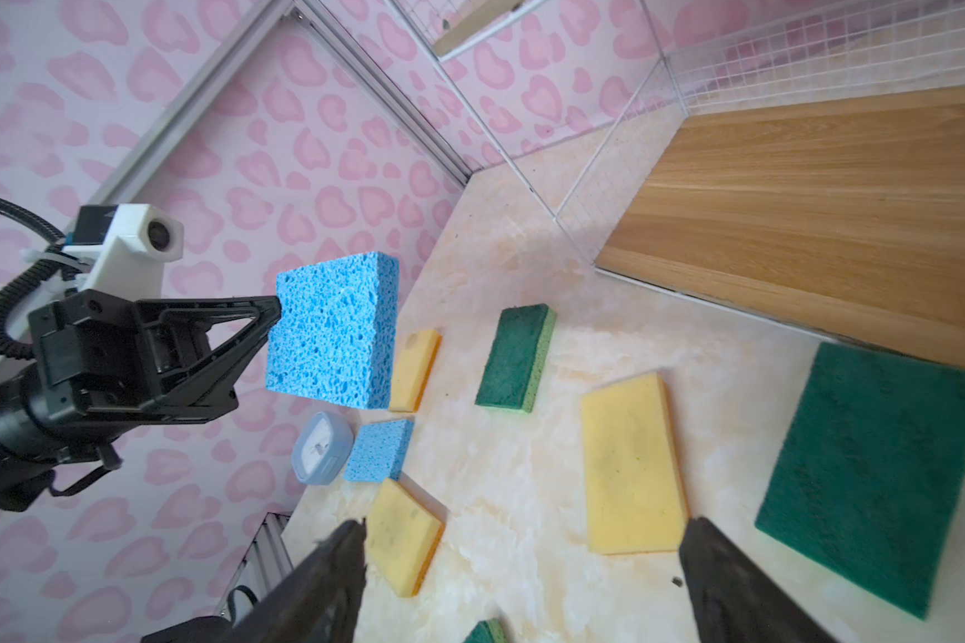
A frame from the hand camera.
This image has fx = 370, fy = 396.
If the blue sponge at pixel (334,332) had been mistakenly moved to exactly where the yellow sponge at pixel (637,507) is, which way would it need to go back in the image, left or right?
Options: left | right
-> left
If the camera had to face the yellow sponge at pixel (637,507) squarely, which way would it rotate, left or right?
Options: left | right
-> right
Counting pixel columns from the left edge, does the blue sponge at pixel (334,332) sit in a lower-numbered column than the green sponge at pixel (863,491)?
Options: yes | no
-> yes
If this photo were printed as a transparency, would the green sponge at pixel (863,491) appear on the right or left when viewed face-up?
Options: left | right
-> right
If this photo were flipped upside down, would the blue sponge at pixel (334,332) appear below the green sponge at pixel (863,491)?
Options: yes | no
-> yes
